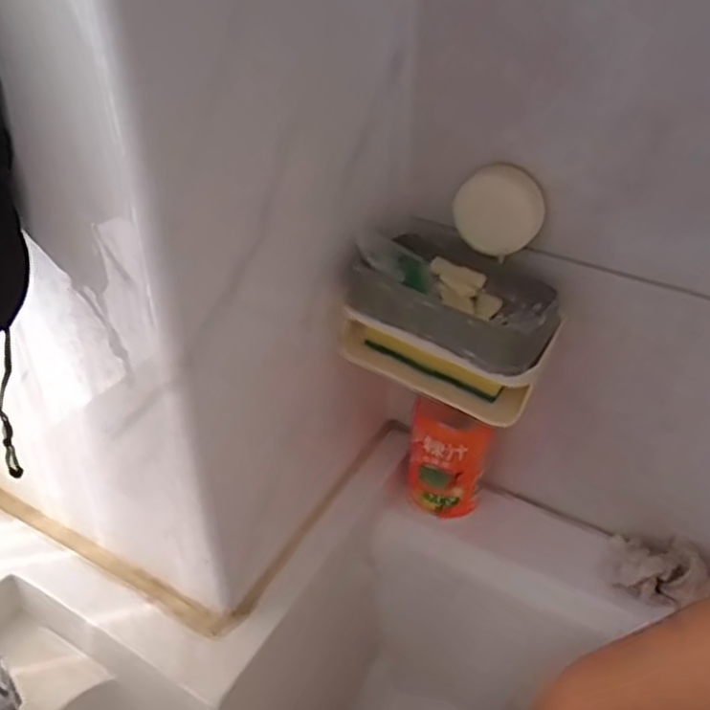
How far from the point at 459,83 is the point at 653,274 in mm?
166

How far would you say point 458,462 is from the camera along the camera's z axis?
0.516 meters

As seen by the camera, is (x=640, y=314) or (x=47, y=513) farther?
(x=47, y=513)

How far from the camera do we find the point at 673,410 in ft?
1.520

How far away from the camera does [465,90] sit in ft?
1.395

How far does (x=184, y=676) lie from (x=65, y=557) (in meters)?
0.135

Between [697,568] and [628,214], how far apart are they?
0.259 meters

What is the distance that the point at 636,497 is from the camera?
1.694 ft

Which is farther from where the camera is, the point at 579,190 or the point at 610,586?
the point at 610,586

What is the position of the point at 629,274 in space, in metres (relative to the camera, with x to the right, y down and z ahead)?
(0.170, -0.050, 0.429)

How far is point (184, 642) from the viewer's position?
44.6 cm

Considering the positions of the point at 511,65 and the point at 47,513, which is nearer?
the point at 511,65

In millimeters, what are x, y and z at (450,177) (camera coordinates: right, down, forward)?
(64, -118, 463)

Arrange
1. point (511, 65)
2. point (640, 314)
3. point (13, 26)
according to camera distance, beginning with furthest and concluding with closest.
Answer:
1. point (640, 314)
2. point (511, 65)
3. point (13, 26)

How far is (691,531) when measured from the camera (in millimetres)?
506

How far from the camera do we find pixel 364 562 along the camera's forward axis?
0.552 metres

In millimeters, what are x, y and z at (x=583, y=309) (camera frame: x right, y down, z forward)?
(150, -30, 456)

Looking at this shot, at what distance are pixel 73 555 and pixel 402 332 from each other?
28.9cm

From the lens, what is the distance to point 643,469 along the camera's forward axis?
501 mm

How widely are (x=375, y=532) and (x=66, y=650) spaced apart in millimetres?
241

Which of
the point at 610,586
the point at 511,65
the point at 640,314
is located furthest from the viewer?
the point at 610,586

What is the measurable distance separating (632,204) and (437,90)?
0.141 metres

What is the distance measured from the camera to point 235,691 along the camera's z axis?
0.437m
